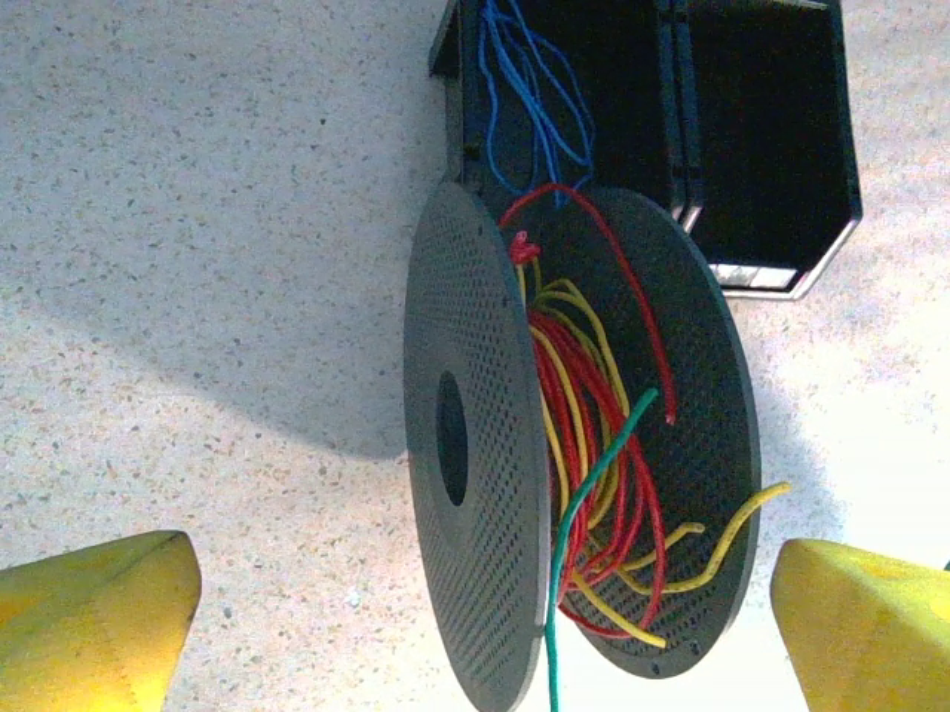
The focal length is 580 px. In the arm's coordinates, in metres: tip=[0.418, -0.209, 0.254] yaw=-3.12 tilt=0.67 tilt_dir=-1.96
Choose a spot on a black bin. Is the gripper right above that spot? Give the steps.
Black bin: at (742, 134)
Where the gripper would land: (354, 473)
Error right in the picture: about 0.265 m
Error up in the picture: about 0.234 m
Picture right, in the arm's axes = (cos(yaw), sin(yaw)) = (cos(-3.12), sin(-3.12)) = (-1.000, -0.022)
Picture up, in the arm's axes = (-sin(yaw), cos(yaw)) = (0.022, -1.000)
Move = error right * picture right + error up * picture up = 0.265 * (-1.000, -0.022) + 0.234 * (0.022, -1.000) = (-0.260, -0.240) m
New position = tip + move = (0.418, -0.209) + (-0.260, -0.240) = (0.158, -0.449) m
Distance to move = sqrt((-0.260)^2 + (-0.240)^2) = 0.354 m
Lined up (within 0.02 m)? 0.354 >= 0.02, so no
